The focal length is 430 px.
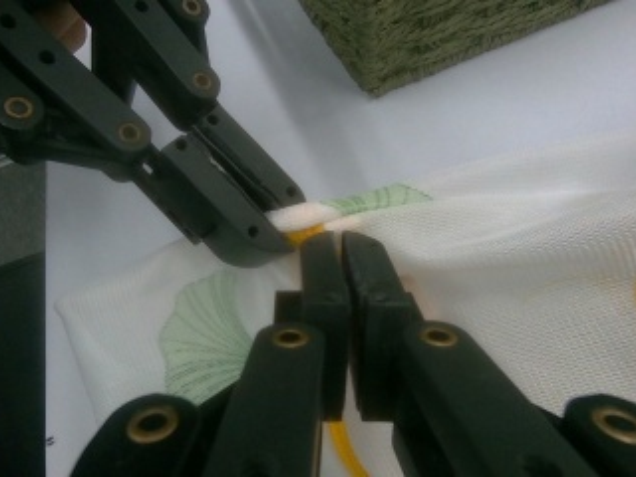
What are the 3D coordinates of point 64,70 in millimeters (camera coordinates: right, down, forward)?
(-68, -45, 112)

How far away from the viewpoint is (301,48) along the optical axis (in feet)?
0.782

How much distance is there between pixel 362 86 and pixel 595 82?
0.103 meters

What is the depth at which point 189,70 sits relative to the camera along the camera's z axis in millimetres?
125

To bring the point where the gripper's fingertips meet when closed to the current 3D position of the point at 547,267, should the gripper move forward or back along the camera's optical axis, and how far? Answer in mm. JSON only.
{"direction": "forward", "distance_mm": 26}

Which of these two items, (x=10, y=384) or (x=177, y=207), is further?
(x=10, y=384)

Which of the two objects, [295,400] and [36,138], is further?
[36,138]

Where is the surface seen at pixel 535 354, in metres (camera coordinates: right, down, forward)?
(0.063, 0.034, 0.128)

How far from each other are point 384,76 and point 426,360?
0.170 meters

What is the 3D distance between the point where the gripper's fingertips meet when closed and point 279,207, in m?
0.034

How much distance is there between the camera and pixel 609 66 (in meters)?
0.202

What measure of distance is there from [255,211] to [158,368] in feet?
0.237

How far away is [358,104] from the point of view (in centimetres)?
21.2

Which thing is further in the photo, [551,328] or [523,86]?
[523,86]

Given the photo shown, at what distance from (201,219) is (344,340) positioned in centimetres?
7.4

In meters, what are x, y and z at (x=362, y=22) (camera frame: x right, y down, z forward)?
(0.019, -0.091, 0.182)

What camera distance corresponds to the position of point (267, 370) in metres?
0.061

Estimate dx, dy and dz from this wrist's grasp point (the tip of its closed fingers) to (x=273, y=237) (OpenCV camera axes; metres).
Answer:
(-0.017, -0.007, 0.020)

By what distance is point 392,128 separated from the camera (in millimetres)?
201

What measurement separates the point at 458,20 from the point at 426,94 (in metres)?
0.033

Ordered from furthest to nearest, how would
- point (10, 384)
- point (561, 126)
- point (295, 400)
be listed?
point (10, 384) > point (561, 126) > point (295, 400)

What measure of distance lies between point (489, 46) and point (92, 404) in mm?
236

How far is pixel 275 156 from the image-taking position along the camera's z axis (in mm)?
202

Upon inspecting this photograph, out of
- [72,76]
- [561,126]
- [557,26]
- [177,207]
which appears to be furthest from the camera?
[557,26]

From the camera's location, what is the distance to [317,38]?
24.1 centimetres

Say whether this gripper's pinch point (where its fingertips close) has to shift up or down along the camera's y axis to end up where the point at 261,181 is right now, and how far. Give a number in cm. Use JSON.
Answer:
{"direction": "up", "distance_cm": 2.5}

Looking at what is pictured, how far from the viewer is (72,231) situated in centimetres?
19.6
